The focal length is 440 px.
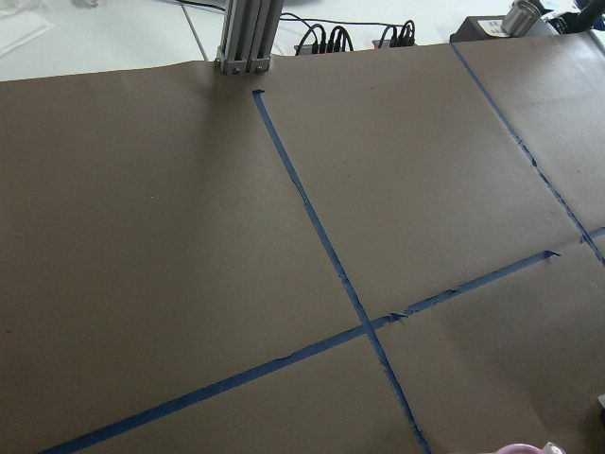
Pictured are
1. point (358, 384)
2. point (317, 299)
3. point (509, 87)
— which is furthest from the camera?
point (509, 87)

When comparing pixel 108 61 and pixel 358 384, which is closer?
pixel 358 384

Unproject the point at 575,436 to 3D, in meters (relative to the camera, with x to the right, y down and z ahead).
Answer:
(0.301, 0.229, 0.483)

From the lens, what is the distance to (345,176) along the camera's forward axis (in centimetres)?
56.9

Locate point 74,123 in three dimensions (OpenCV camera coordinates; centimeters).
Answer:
(-25.8, -12.0, 49.5)

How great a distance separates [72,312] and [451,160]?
0.52 metres

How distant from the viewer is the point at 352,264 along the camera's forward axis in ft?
1.67

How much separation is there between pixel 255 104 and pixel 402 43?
0.39m

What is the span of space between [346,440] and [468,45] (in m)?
0.70

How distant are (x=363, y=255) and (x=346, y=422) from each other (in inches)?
7.24

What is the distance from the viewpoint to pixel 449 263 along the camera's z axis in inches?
21.59

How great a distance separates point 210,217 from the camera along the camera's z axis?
487mm

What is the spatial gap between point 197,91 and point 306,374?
14.72 inches

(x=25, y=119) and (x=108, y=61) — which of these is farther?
(x=108, y=61)

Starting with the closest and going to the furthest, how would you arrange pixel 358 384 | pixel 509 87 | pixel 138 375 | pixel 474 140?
pixel 138 375, pixel 358 384, pixel 474 140, pixel 509 87

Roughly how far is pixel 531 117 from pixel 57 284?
0.74 m

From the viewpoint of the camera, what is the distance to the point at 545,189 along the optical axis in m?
0.67

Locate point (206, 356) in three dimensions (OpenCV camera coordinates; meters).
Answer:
(-0.091, 0.120, 0.417)

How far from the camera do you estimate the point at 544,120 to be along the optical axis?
75.0 cm

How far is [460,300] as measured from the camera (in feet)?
1.73

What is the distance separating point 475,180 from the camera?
0.63m

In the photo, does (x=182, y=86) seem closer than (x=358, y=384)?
No

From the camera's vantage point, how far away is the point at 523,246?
0.60m
